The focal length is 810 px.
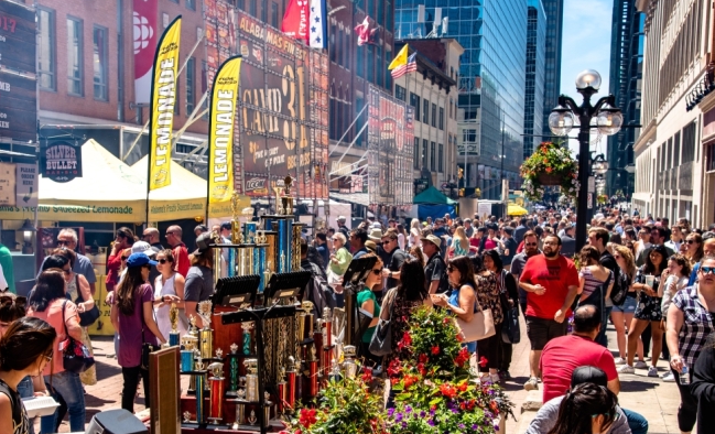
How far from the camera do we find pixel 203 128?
28219mm

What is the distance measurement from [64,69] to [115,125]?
1955 mm

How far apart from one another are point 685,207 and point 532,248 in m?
24.1

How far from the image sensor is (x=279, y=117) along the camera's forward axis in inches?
736

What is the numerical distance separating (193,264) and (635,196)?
67.2m

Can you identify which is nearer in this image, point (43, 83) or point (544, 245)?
point (544, 245)

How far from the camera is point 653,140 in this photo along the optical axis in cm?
5459

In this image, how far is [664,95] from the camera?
46.5m

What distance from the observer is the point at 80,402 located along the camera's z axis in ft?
22.6

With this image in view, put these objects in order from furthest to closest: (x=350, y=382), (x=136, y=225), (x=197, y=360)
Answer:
(x=136, y=225)
(x=197, y=360)
(x=350, y=382)

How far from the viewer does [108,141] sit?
67.8ft

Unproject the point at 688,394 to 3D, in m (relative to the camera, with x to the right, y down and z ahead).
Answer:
(2.70, 1.45, 6.57)

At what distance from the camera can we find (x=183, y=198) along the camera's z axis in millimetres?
16230

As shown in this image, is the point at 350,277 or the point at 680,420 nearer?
the point at 680,420

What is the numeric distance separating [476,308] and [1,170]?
785cm

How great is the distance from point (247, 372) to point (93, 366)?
9.14 ft

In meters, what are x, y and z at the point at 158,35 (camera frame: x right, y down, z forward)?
(-5.94, -5.39, 24.03)

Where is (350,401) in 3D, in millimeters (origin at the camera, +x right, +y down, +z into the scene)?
(-34, 947, 4119)

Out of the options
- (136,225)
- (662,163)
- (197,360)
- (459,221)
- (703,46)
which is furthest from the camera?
(662,163)

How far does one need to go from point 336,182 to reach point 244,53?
21092mm

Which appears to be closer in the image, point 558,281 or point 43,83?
point 558,281

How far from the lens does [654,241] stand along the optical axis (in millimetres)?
14083

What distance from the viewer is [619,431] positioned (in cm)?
440
